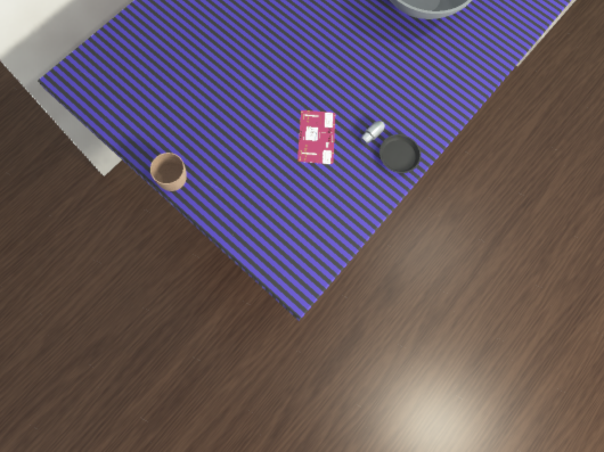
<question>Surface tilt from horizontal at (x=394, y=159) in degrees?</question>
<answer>1</answer>
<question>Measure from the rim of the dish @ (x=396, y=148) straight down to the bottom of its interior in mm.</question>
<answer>8</answer>
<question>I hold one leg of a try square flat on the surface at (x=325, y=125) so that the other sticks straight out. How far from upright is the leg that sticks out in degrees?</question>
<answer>0</answer>
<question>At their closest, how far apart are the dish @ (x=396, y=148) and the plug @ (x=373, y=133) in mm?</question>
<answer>11</answer>
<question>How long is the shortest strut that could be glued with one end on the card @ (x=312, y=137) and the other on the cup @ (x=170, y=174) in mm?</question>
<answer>167</answer>
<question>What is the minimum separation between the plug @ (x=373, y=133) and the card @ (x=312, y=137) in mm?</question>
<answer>40</answer>
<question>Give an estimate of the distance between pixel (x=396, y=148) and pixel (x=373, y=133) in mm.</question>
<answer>44</answer>
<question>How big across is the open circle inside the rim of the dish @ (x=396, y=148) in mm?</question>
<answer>59</answer>
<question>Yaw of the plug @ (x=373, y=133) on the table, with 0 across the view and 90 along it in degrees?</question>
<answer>46</answer>
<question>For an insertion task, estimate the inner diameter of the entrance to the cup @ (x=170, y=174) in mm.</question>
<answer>45</answer>
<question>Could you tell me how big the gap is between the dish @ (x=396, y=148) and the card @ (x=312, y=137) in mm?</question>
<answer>69</answer>
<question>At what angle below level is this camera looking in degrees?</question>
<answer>76</answer>
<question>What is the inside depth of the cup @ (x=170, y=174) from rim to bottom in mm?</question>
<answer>34</answer>
